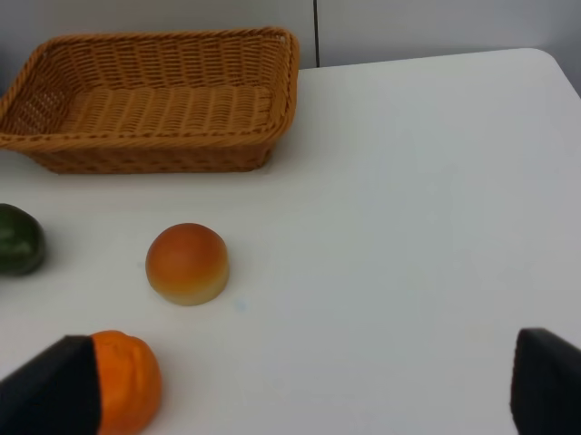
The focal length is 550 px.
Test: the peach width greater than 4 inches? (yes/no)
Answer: No.
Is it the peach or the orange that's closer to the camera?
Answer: Of the peach and the orange, the shallower in depth is the orange.
